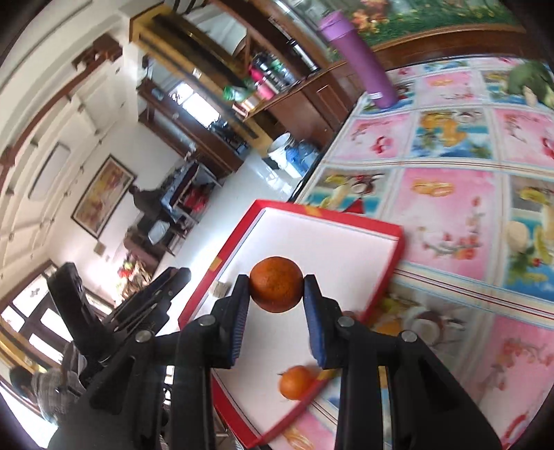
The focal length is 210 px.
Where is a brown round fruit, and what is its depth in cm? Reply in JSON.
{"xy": [276, 278], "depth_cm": 11.2}
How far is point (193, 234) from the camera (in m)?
3.297
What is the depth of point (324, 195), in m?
0.316
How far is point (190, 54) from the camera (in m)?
1.403
